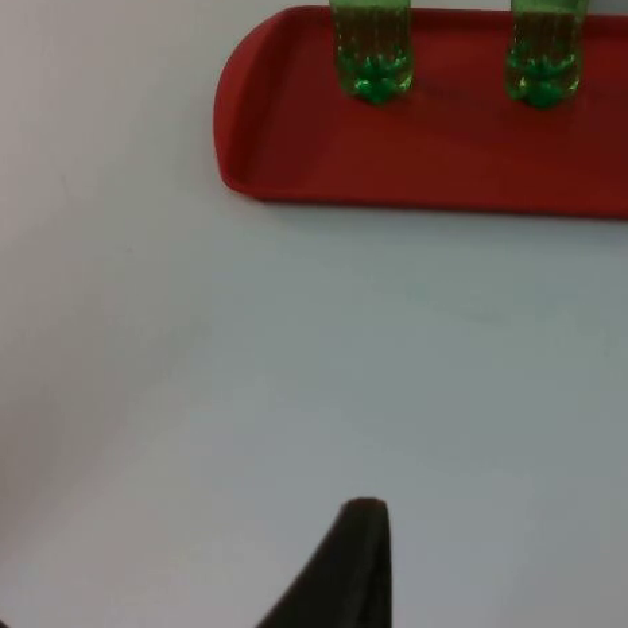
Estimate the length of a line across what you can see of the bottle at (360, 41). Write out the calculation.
Actual size ≈ 5.9 cm
Edges: (334, 43), (409, 40)
Size in the image = √((409 - 334)² + (43 - 40)²) = 75 px
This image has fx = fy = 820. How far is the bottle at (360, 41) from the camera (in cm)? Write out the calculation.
Distance from the camera = focal length · actual size / size in the image = 820 · 5.9 / 75 = 64.5 cm
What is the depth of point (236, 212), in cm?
59.1
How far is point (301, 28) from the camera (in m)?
0.73
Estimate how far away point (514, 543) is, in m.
0.42
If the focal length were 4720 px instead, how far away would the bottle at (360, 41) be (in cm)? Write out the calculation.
Distance from the camera = focal length · actual size / size in the image = 4720 · 5.9 / 75 = 371.3 cm
